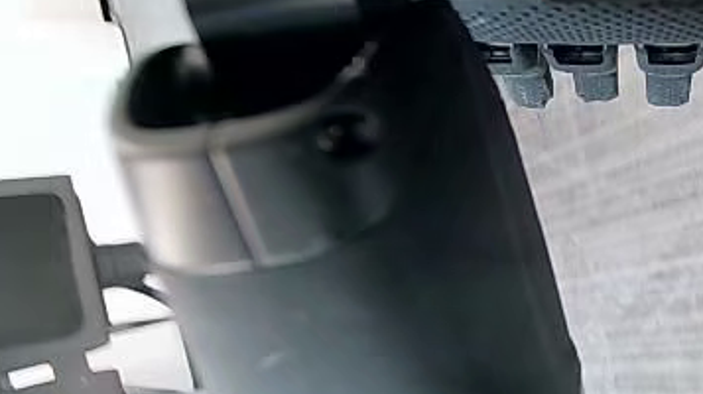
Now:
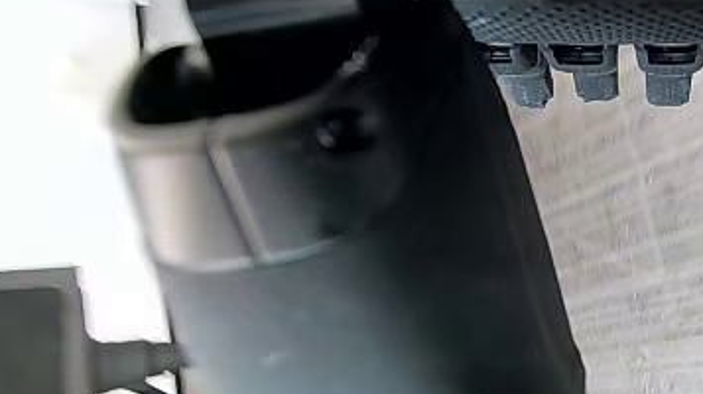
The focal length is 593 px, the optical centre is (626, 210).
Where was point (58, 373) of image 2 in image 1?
[67, 267]
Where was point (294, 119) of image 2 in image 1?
on the gripper
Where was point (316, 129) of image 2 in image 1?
on the gripper
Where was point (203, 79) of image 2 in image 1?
on the gripper
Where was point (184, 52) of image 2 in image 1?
on the gripper
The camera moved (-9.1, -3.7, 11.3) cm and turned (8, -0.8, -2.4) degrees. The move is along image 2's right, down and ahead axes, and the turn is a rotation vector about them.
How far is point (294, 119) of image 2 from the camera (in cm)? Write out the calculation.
Match in image 1: it moves with the camera, so can't triangulate
Depth: about 4.7 cm
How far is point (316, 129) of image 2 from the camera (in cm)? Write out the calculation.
Match in image 1: it moves with the camera, so can't triangulate
Depth: about 4.8 cm
